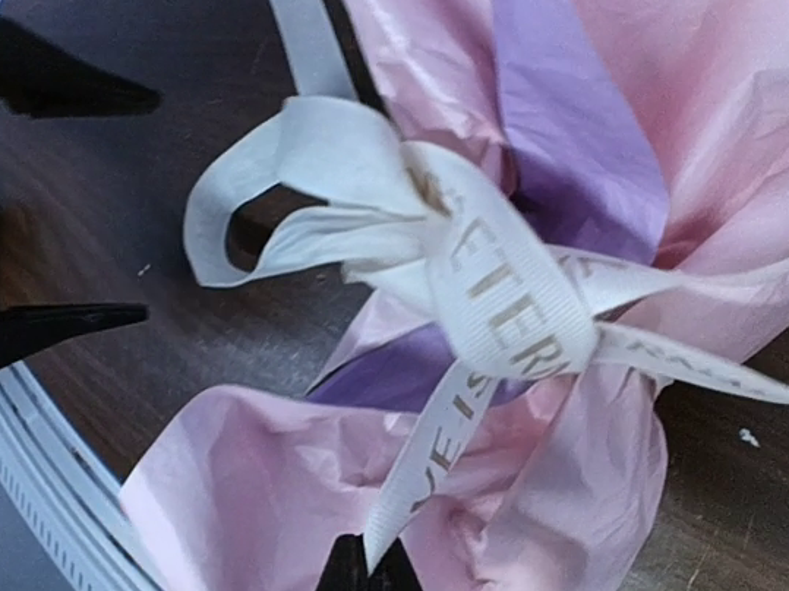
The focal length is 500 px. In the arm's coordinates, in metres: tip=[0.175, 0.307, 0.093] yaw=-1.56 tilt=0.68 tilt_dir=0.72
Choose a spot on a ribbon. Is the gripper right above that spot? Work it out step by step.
Ribbon: pixel (414, 223)
Spot straight below the gripper: (416, 516)
Offset right in the picture ≈ 0.006 m
Offset up in the picture ≈ 0.070 m
Picture right, in the arm's axes = (cos(yaw), sin(yaw)) = (cos(-1.56), sin(-1.56)) = (0.011, -1.000)
Picture up, in the arm's axes = (-sin(yaw), cos(yaw)) = (1.000, 0.011)
Move = offset right · picture right + offset up · picture up = 0.006 · (0.011, -1.000) + 0.070 · (1.000, 0.011) = (0.070, -0.005) m
New position = tip + move = (0.175, 0.307) + (0.070, -0.005) = (0.245, 0.302) m
Distance to move = √(0.070² + (-0.005)²) = 0.070 m
Lined up (within 0.02 m)? 0.070 ≥ 0.02, so no
